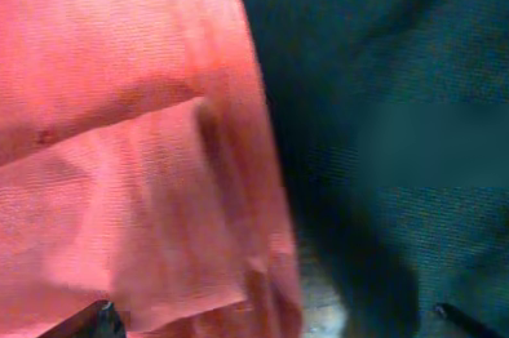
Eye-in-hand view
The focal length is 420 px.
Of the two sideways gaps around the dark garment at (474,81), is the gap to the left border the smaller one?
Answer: no
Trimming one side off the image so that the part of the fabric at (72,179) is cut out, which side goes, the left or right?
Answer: left
